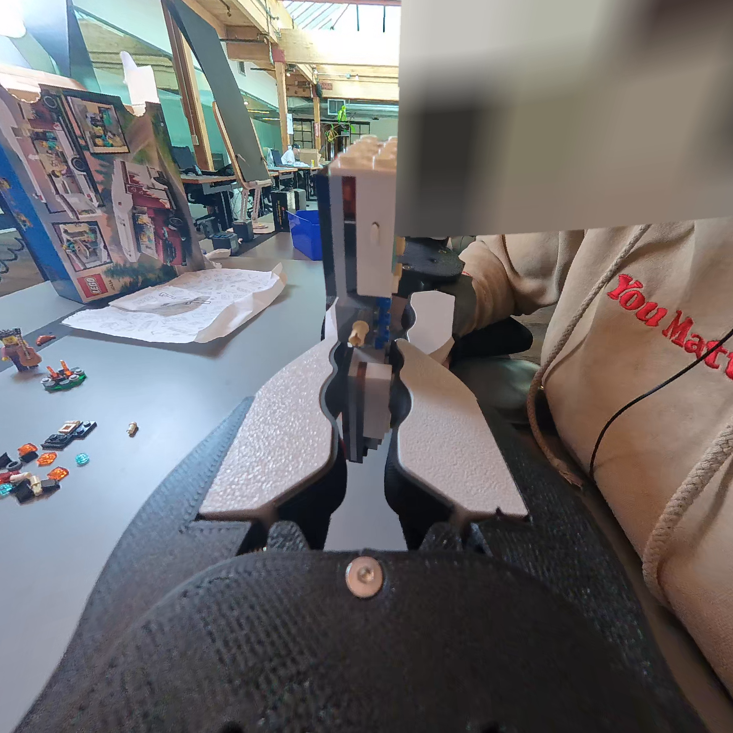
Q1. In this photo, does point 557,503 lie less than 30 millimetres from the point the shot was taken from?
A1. No.

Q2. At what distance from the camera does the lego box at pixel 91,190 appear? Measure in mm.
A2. 440 millimetres.

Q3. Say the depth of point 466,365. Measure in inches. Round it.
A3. 14 inches.

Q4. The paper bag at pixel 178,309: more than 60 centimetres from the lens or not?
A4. No.

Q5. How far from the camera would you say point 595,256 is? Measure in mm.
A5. 244 millimetres.

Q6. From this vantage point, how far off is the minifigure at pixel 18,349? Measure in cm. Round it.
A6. 31 centimetres.

